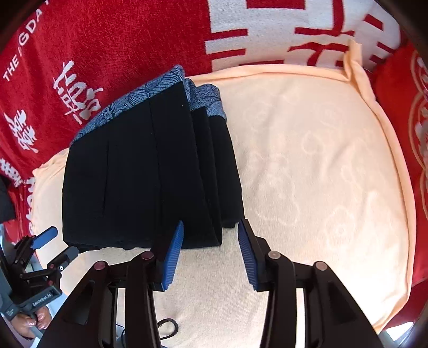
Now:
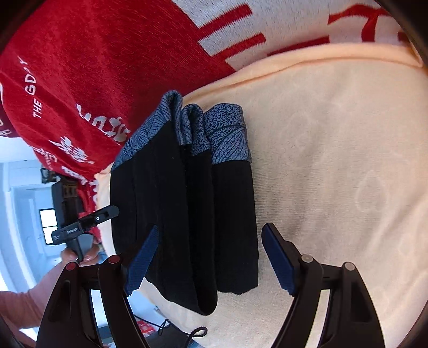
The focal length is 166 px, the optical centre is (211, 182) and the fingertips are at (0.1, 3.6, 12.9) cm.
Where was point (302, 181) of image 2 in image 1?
[263, 138]
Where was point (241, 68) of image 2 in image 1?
[217, 70]
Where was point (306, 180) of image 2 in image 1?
[266, 138]
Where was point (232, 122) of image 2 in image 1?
[217, 95]
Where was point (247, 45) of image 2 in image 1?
[232, 54]
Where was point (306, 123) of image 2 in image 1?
[263, 106]
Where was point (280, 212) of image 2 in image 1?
[249, 159]
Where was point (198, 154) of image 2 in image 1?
[196, 109]
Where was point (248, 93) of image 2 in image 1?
[221, 86]
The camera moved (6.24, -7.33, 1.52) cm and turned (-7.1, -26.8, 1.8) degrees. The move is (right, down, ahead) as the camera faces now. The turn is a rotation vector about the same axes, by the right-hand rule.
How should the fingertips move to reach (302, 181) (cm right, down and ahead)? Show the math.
In image 1: (263, 138)
Lens distortion: noticeable, but triangulation still works here
With the camera's turn undone = (263, 138) rotated by (7.1, 26.8, -1.8) degrees = (376, 91)
Parallax in y = 91 − 181 = -90 px
Pixels from centre = 91 − 182 = -91 px
Depth = (focal length × move down − pixels from centre × move ahead) / parallax = (166 × (-7.33) − (-91) × 1.52) / (-90) = (-1216.78 − (-138.32)) / (-90) = -1078.46 / (-90) = 12.0 cm
Right of the camera ≈ 7.4 cm
Down from the camera ≈ -0.1 cm
From the fingertips = (right, down, depth) − fingertips = (7.4, -0.1, 12.0) − (0.1, 3.6, 12.9) = (7.3, -3.7, -0.9) cm
Between the fingers? no
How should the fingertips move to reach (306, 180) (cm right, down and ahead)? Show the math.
In image 1: (266, 138)
Lens distortion: noticeable, but triangulation still works here
With the camera's turn undone = (266, 138) rotated by (7.1, 26.8, -1.8) degrees = (382, 90)
Parallax in y = 90 − 180 = -90 px
Pixels from centre = 90 − 182 = -92 px
Depth = (focal length × move down − pixels from centre × move ahead) / parallax = (166 × (-7.33) − (-92) × 1.52) / (-90) = (-1216.78 − (-139.84)) / (-90) = -1076.94 / (-90) = 12.0 cm
Right of the camera ≈ 7.7 cm
Down from the camera ≈ -0.2 cm
From the fingertips = (right, down, depth) − fingertips = (7.7, -0.2, 12.0) − (0.1, 3.6, 12.9) = (7.6, -3.8, -0.9) cm
Between the fingers? no
